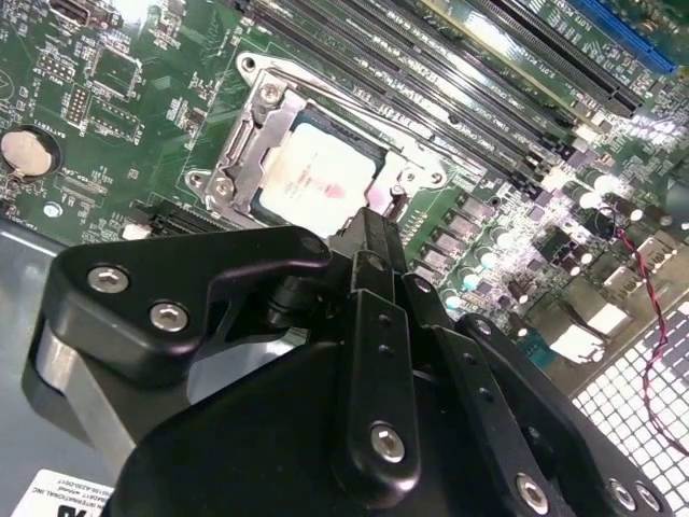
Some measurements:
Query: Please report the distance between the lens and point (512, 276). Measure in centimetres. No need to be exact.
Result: 23 centimeters
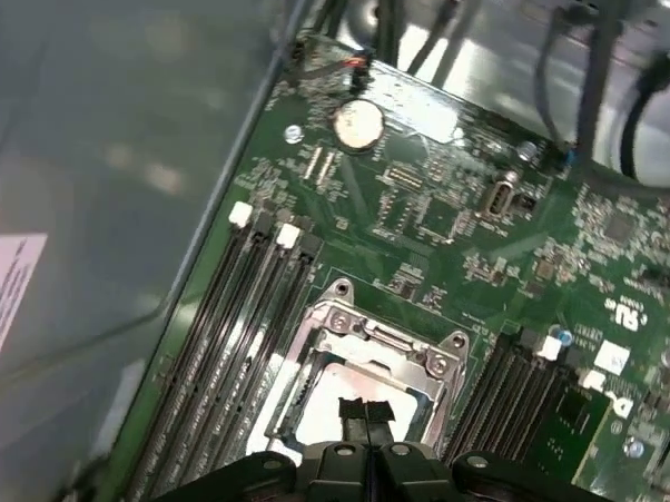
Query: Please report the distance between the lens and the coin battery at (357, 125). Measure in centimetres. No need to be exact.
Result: 18 centimeters
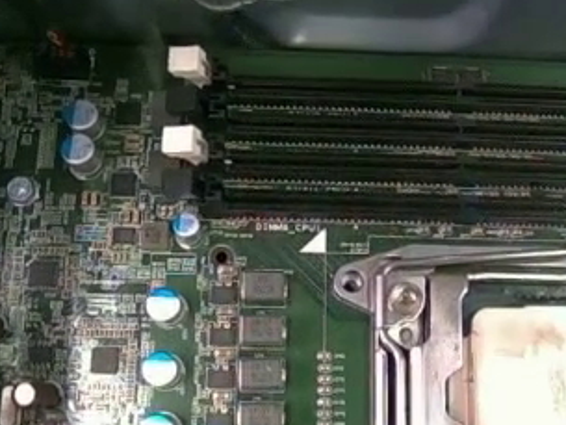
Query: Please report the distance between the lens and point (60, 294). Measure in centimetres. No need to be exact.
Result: 18 centimeters
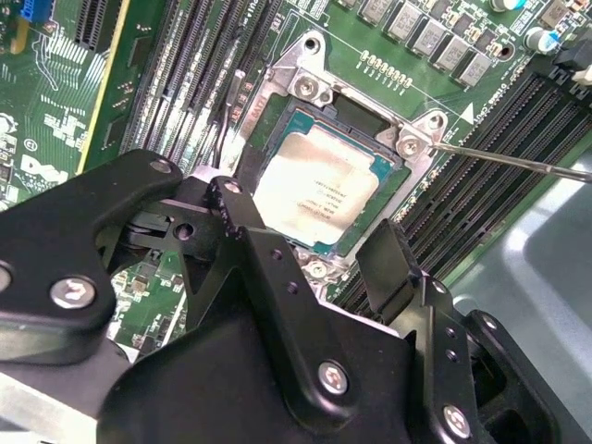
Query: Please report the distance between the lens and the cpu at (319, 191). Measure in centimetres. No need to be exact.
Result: 15 centimeters
